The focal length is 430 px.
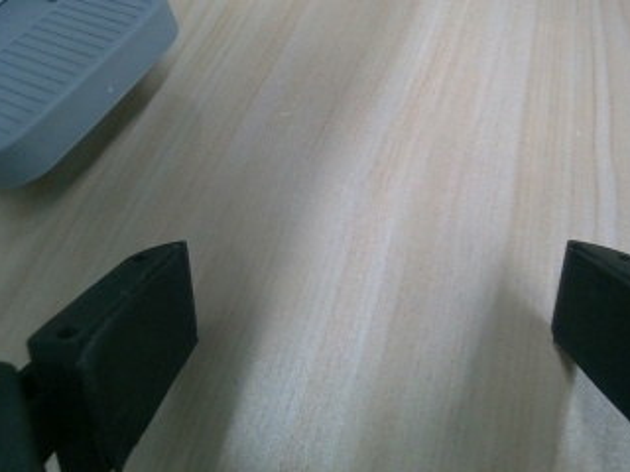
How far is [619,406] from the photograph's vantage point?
72mm

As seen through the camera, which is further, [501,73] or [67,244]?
[501,73]

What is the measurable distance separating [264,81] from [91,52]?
0.053 metres

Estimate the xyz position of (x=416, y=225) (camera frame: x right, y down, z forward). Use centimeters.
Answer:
(2.7, -0.3, 11.4)

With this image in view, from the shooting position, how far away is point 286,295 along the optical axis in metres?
0.105

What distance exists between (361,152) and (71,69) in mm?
75

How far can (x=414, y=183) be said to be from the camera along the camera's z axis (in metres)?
0.120

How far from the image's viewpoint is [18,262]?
0.366ft

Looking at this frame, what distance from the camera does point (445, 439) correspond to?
8.9 centimetres

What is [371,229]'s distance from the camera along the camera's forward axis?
0.372 ft

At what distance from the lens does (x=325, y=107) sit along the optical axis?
135mm

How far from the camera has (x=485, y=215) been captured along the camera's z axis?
115 mm

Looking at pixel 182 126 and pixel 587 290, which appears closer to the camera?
pixel 587 290

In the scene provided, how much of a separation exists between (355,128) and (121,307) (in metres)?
0.089

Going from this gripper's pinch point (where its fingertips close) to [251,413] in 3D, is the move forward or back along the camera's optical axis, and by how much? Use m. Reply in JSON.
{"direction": "back", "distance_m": 0.020}

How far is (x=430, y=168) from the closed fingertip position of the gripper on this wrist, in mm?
35

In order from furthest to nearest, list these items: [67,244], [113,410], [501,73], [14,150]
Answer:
[501,73] → [67,244] → [14,150] → [113,410]

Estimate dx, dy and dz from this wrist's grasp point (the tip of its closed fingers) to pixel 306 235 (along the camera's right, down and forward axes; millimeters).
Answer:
(-17, -8, 0)

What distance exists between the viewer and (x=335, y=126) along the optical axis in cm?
13.1

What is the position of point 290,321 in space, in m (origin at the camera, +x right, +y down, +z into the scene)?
(-0.006, 0.020, 0.102)

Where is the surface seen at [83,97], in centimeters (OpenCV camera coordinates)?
(-5.3, -3.2, 9.9)

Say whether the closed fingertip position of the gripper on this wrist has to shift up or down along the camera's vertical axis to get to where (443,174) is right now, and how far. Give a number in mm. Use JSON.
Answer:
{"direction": "up", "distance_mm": 25}

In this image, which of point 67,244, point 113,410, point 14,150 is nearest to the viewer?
point 113,410

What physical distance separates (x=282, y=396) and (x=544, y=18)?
160 mm

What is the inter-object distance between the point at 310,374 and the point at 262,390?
0.036ft

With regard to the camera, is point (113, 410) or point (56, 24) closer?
point (113, 410)
